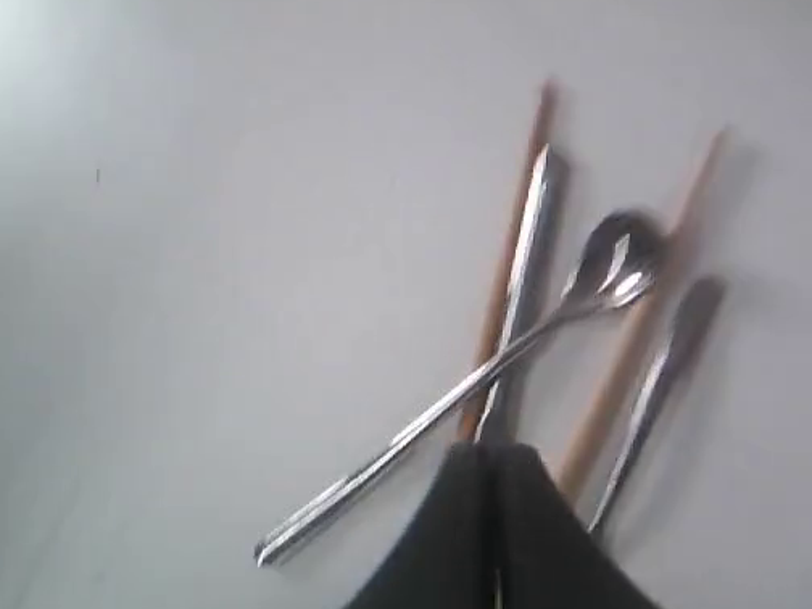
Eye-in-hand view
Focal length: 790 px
end effector lateral offset to the knife at <524, 250> ... 0.7 inches to the right
the knife at <524, 250> approach depth from the jaw tips ... 7.0 inches
